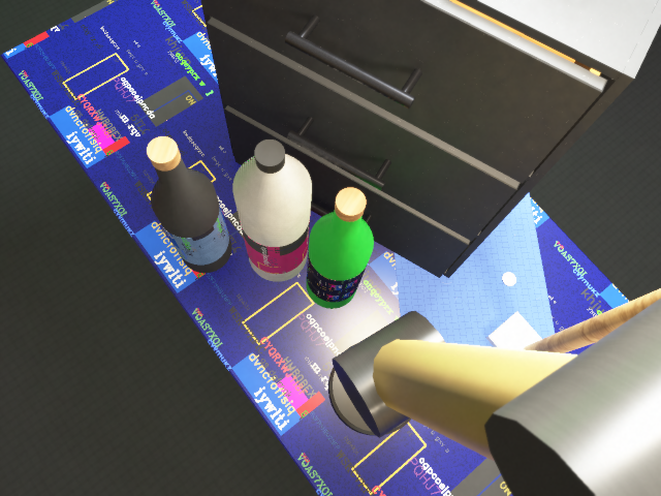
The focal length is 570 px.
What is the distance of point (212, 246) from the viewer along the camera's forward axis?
0.747 m

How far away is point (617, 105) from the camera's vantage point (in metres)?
2.020

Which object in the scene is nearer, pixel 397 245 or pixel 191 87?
pixel 397 245

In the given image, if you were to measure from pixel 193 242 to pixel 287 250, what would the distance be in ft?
0.386

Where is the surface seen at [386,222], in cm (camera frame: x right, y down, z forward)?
(7.7, -3.5, 77.6)

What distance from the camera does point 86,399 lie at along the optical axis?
158.6 cm

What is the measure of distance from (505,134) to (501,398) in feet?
0.859

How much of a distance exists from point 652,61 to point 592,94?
2048mm

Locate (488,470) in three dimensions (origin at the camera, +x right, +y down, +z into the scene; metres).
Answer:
(0.213, 0.301, 0.768)

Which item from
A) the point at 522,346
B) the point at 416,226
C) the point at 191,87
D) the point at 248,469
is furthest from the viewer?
the point at 248,469

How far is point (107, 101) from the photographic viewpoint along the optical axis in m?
0.918

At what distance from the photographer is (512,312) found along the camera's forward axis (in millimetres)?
843

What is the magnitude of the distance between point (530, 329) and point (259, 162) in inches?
19.29

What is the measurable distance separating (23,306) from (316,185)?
1261 millimetres

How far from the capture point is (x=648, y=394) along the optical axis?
0.215 meters

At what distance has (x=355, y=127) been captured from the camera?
2.006 ft

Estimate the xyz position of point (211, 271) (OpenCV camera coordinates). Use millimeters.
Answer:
(-175, 34, 830)

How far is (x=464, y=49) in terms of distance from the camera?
43.3 cm

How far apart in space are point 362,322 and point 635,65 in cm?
51.8

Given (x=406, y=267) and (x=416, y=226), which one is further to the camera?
(x=406, y=267)

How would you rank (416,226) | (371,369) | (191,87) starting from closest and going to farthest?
(371,369) → (416,226) → (191,87)

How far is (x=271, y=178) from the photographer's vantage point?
0.576m
